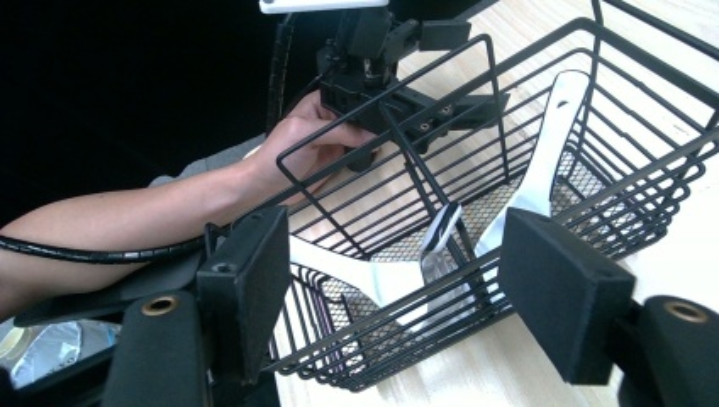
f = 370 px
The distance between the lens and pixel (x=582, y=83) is 18.8 cm.
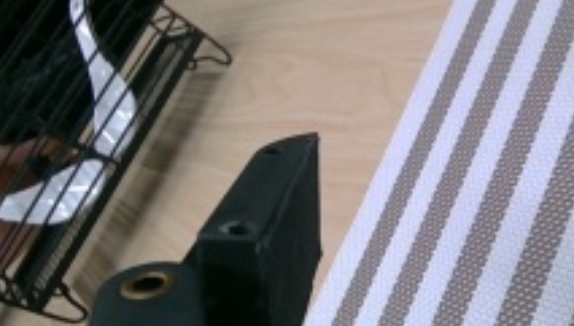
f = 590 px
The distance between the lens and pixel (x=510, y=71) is 20.4 cm.
